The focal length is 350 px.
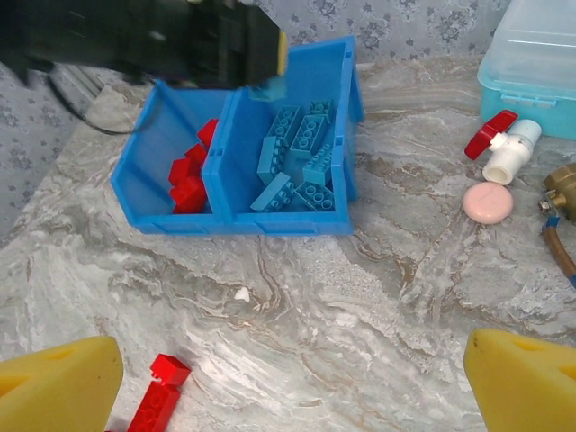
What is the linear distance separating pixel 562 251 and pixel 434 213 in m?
0.13

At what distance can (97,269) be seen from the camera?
540 millimetres

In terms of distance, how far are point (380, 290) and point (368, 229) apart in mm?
78

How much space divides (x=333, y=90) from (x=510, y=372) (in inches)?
18.83

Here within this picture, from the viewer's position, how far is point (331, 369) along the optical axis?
0.37m

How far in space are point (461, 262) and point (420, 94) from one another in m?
0.26

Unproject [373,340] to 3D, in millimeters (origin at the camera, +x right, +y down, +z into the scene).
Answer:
(88, 130, 368)

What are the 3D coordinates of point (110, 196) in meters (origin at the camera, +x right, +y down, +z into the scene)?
(-0.315, -0.035, 0.615)

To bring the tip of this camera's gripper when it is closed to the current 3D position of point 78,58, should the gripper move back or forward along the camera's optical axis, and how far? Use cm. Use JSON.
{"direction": "forward", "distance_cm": 11.1}

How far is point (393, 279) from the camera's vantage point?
1.284 ft

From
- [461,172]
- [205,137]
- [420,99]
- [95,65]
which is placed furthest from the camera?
[205,137]

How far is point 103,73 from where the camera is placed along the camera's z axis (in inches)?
31.76

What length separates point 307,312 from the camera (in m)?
0.40

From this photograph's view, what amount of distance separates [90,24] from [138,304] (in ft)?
1.25

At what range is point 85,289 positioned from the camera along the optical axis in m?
0.53

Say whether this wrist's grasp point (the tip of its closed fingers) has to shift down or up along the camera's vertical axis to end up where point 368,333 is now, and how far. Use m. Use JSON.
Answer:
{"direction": "down", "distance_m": 0.089}

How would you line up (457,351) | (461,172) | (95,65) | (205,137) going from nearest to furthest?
(95,65) → (457,351) → (461,172) → (205,137)

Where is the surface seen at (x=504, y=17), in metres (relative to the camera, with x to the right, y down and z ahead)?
(0.229, -0.212, 0.371)

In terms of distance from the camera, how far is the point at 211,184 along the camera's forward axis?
1.339 ft

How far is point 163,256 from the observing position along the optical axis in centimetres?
51.1

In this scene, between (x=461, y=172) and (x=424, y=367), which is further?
(x=461, y=172)

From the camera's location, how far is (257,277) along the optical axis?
0.45 m

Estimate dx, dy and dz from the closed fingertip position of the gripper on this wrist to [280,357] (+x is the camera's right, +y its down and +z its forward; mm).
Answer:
(-11, 121, 295)

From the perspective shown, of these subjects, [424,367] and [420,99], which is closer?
[424,367]

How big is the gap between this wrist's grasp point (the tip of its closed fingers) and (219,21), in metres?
0.23

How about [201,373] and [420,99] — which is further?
[420,99]

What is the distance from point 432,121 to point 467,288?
234 mm
